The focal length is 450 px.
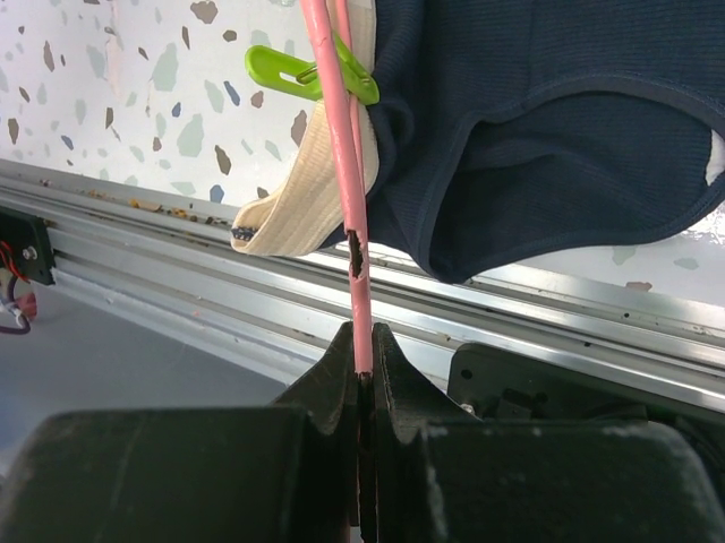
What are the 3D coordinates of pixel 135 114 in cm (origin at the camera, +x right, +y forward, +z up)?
(-16.9, 31.5, 11.7)

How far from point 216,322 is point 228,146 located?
14.0cm

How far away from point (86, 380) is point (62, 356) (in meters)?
0.041

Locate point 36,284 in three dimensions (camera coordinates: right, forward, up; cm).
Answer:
(-36.1, 47.5, -0.7)

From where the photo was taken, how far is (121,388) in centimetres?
46.0

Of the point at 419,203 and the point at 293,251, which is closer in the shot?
the point at 293,251

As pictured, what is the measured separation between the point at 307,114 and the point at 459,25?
3.76 inches

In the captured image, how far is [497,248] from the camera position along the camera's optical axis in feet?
0.691

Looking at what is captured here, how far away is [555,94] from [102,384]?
508 mm

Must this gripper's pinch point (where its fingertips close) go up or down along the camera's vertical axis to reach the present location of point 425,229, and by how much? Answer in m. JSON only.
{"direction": "up", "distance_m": 0.039}

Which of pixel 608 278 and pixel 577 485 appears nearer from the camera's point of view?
pixel 577 485

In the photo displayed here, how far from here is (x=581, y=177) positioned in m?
0.187

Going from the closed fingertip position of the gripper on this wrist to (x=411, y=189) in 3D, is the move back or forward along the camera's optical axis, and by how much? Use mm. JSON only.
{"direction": "forward", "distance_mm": 43}

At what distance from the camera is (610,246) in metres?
0.193

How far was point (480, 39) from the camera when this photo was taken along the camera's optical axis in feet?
0.630

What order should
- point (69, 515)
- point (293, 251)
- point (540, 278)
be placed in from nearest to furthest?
point (69, 515)
point (293, 251)
point (540, 278)

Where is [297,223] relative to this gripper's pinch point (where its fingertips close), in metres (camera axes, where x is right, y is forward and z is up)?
(-0.025, 0.012, 0.038)

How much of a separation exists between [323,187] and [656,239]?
138 millimetres

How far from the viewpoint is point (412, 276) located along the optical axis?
26.2 centimetres

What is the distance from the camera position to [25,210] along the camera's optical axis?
434 millimetres

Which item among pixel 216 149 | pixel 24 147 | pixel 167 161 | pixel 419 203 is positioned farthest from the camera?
pixel 24 147

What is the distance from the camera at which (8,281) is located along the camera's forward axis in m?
0.499

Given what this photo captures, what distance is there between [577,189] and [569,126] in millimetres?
27

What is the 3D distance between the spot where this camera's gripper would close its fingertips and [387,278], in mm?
122

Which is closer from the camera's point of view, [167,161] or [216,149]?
[216,149]

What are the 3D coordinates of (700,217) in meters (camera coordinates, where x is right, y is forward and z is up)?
(0.129, 0.172, 0.024)

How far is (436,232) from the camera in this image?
0.212m
